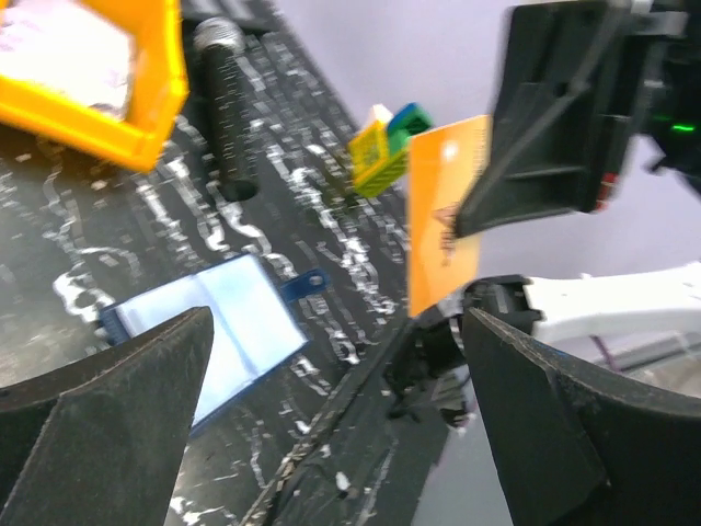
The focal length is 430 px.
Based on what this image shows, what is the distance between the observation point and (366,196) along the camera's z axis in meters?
0.641

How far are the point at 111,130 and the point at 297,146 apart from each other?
0.950ft

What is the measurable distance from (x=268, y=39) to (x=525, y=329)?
54.9cm

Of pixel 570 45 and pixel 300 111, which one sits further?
pixel 300 111

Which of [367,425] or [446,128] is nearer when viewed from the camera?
[446,128]

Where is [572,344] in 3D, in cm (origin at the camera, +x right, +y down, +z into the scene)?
(40.9, 13.9, 75.8)

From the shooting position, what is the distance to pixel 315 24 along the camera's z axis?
29.25 inches

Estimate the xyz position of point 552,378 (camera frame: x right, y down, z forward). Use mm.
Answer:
(43, 23, 88)

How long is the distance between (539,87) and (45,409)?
8.91 inches

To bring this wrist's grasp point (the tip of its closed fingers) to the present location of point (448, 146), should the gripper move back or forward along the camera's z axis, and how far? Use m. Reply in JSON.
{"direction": "forward", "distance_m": 0.031}

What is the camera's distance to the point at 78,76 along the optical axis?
0.329 meters

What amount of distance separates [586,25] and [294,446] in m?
0.333

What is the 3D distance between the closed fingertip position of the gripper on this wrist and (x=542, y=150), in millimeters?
143

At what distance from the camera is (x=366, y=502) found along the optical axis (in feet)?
1.226

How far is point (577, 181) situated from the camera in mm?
222

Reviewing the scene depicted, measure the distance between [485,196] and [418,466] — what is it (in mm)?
348

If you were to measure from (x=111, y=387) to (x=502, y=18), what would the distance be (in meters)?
0.720

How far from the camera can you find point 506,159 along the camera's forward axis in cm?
19.9

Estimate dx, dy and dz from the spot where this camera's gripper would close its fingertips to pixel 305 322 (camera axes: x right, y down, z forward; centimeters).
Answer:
(-3.5, 3.7, 27.2)

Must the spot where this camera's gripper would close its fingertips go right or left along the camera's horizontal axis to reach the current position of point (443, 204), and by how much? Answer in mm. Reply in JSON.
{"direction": "right", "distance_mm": 46}

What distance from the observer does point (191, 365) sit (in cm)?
12.8

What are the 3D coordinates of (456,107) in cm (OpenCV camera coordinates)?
(18.4, -25.6, 69.1)

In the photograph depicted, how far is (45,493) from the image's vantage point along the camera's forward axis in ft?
0.220

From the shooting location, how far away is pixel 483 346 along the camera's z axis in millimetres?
129

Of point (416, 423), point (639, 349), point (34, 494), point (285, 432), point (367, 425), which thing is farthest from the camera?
point (639, 349)

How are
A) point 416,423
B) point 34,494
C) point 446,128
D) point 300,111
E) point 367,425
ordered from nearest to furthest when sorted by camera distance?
point 34,494 < point 446,128 < point 367,425 < point 416,423 < point 300,111

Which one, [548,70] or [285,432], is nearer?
[548,70]
